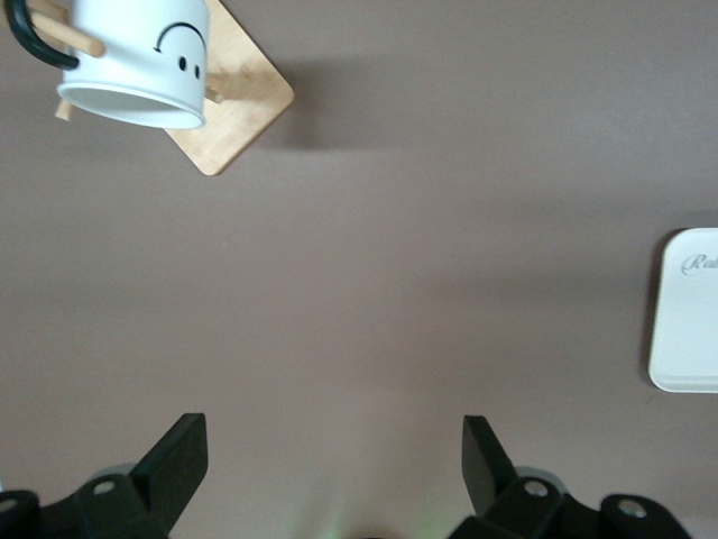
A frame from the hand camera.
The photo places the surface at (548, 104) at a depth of 21 inches.
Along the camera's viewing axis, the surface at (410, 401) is 25 inches out.
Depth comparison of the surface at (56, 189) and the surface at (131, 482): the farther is the surface at (56, 189).
